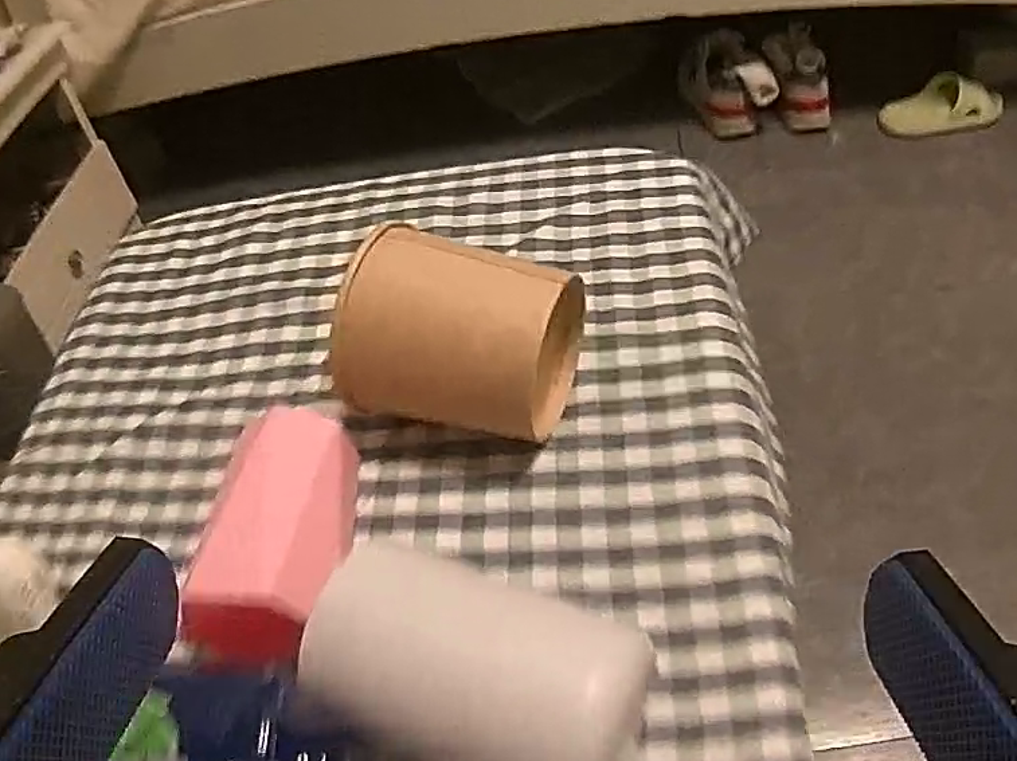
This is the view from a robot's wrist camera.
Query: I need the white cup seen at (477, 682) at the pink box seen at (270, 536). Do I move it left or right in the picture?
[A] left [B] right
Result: [A] left
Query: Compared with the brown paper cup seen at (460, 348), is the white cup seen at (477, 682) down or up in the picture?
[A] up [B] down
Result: [B] down
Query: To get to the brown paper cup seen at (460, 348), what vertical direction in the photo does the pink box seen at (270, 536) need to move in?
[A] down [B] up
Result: [B] up
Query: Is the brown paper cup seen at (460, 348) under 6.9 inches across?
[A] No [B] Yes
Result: [B] Yes
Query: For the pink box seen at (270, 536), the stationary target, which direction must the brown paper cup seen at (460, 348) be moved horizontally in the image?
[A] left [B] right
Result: [A] left
